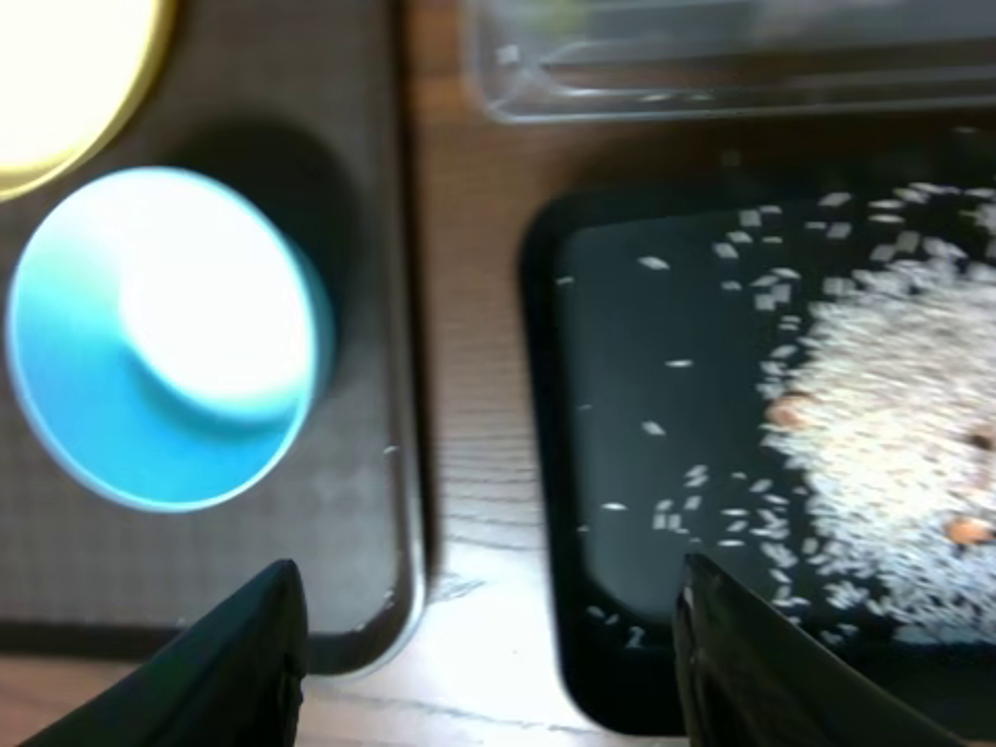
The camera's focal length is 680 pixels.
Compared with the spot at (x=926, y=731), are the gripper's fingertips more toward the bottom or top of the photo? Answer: Top
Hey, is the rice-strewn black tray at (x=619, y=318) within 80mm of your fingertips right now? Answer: Nope
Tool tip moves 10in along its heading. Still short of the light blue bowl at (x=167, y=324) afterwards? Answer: Nope
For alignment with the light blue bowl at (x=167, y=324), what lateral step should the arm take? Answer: Left 13.2cm
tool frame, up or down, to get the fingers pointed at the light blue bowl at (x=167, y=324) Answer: Down
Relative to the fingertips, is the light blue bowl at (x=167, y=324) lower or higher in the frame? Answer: Higher
